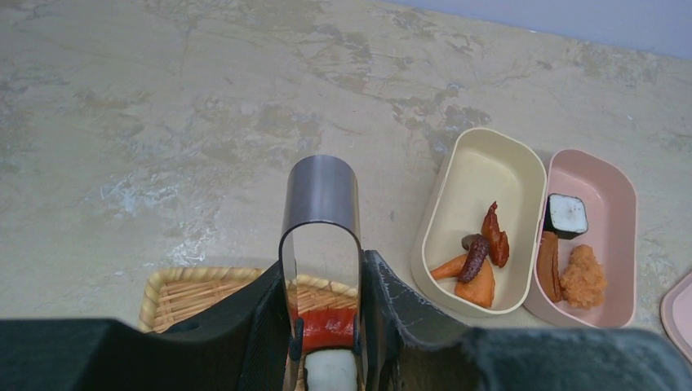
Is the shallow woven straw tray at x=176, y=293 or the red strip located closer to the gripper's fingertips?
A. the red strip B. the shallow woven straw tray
B
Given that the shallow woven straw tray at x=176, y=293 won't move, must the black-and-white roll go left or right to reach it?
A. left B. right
A
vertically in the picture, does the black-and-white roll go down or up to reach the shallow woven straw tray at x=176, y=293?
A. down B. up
A
